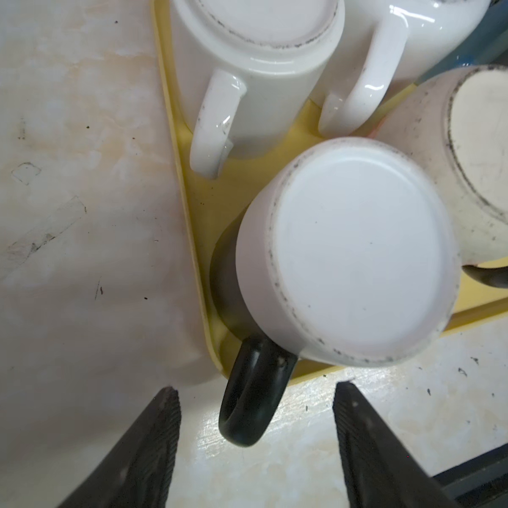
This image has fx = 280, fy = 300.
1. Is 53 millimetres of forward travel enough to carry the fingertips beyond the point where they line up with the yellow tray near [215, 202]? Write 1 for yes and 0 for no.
0
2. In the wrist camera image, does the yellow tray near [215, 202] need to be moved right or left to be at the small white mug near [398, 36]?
right
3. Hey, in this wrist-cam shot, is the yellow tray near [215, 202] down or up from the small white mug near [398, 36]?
down
